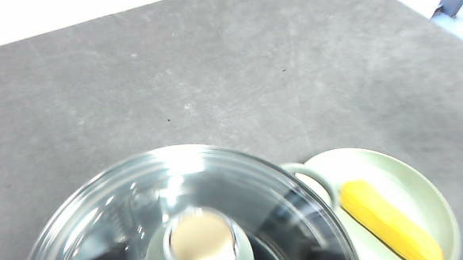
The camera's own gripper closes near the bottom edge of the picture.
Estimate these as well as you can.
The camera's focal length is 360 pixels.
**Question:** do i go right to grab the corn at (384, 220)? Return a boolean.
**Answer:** True

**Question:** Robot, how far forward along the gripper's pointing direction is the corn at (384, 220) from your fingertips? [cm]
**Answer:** 25.2 cm.

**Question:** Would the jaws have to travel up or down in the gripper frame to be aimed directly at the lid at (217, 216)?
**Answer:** Down.

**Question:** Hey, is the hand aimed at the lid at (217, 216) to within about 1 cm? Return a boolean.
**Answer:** False

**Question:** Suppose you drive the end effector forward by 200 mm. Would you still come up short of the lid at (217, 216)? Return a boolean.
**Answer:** False

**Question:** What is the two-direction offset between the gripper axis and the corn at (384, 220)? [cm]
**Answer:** 19.2 cm to the right and 11.8 cm down.

